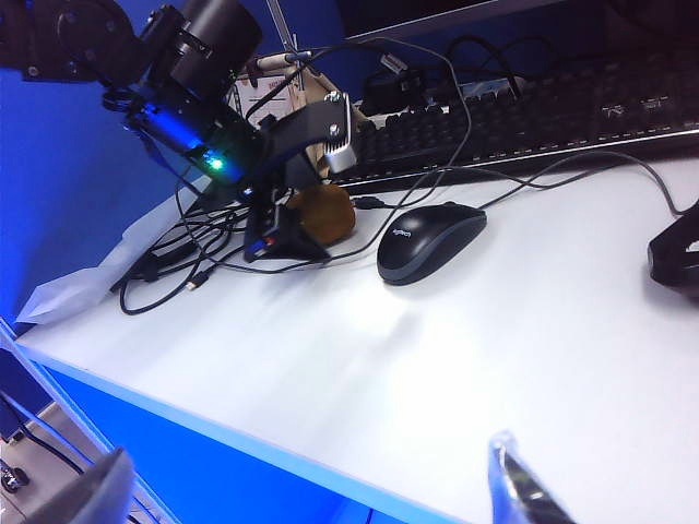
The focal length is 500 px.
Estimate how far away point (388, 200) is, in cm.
53.7
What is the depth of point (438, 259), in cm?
40.1
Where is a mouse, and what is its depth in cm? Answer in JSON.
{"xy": [426, 237], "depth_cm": 39.6}
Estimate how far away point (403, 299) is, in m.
0.387
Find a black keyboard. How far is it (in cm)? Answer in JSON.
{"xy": [635, 108], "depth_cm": 45.0}
